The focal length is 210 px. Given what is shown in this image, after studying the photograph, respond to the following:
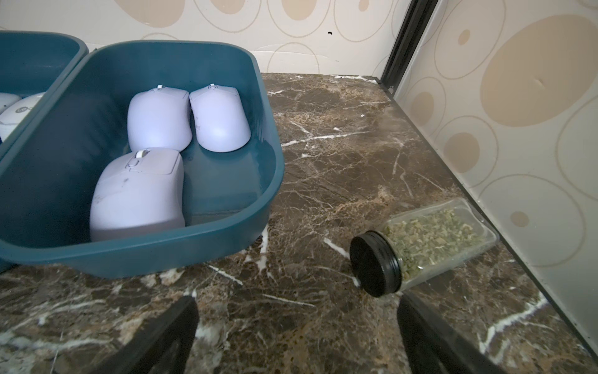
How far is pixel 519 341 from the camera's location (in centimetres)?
15.7

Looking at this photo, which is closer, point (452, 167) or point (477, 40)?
point (477, 40)

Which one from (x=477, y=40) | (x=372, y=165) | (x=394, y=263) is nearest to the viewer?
(x=394, y=263)

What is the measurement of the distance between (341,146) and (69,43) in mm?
308

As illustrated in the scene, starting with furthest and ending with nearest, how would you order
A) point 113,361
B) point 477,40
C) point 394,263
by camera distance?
point 477,40
point 394,263
point 113,361

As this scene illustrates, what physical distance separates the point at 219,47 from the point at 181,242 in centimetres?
22.8

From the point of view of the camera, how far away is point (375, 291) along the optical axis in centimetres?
14.8

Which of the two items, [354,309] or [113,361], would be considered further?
[354,309]

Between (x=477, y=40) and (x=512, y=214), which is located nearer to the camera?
(x=512, y=214)

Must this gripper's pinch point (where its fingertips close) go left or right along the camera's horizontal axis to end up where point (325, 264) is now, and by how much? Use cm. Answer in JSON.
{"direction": "right", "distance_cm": 2.3}

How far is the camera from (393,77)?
16.72 inches

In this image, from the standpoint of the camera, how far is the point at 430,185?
9.65 inches

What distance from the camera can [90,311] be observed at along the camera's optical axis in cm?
13.9

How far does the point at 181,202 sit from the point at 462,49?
0.414 m

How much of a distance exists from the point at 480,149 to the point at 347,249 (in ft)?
0.846

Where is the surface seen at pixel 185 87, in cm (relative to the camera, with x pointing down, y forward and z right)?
(-11.7, 26.9, -14.3)

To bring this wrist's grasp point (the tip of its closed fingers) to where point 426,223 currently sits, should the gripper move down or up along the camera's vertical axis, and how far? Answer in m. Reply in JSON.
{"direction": "up", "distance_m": 0.024}

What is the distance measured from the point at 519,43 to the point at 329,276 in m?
0.325

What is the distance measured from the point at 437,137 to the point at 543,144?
0.452 feet

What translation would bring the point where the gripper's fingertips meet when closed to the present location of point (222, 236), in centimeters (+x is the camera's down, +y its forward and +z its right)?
(-2.3, 3.0, -4.5)

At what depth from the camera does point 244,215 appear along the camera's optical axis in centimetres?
11.9

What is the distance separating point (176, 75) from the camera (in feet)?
0.844

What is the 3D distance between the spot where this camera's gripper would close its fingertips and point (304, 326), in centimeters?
6.7

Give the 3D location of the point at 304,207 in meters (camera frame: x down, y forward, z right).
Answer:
(0.019, 0.206, 0.007)

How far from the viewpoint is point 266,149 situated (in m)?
0.188

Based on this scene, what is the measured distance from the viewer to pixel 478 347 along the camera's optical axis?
151mm

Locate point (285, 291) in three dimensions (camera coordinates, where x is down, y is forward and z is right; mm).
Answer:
(75, 160, -9)
